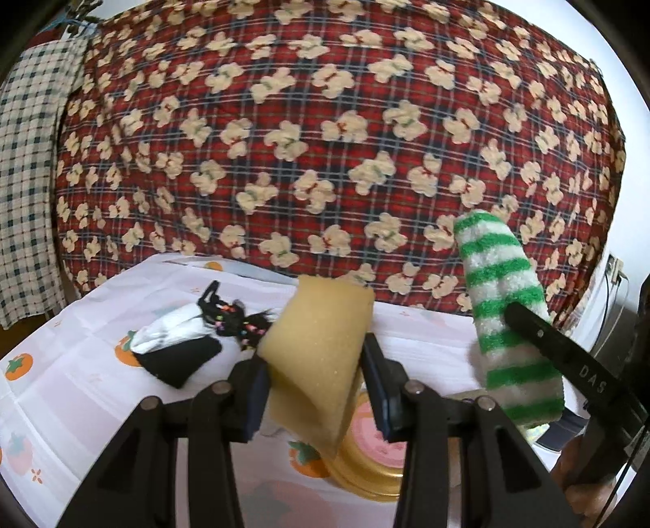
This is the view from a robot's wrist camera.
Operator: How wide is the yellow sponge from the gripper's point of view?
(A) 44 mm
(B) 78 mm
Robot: A
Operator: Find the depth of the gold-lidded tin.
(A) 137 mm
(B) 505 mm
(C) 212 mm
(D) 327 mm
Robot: A
